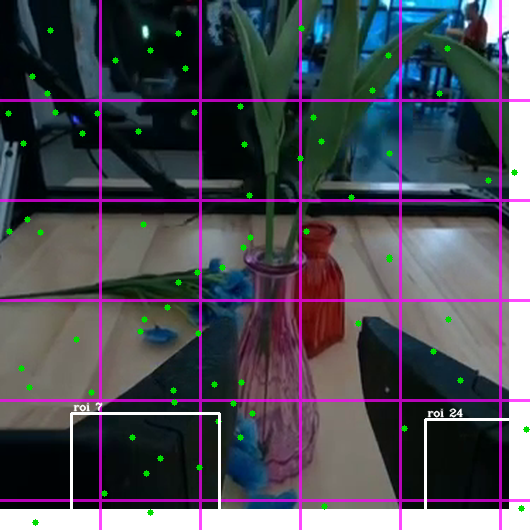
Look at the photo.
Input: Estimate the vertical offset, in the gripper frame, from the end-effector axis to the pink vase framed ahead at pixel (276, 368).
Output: Down: 99mm.
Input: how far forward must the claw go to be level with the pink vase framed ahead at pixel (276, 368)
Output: ~131mm.
